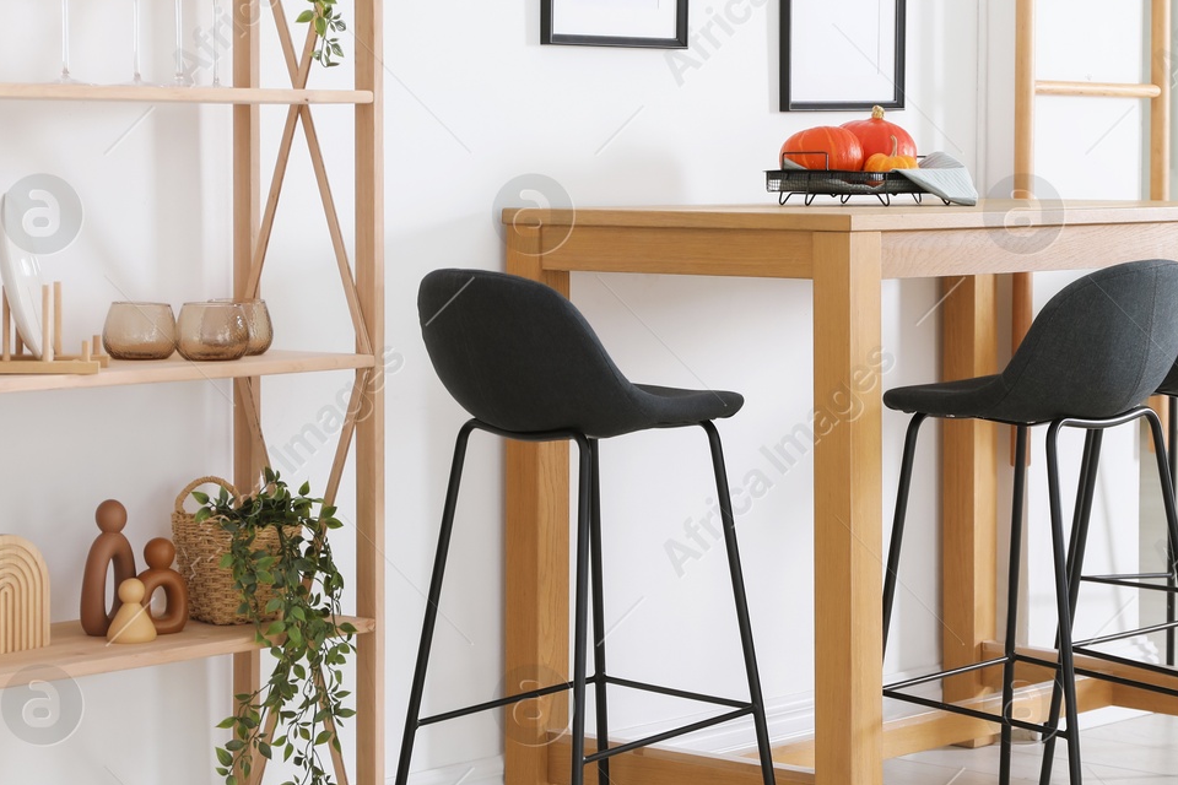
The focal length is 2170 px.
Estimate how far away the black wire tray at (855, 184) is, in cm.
379.3
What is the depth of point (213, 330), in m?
3.021
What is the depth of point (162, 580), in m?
3.115
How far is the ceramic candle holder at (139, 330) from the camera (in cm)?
295.9
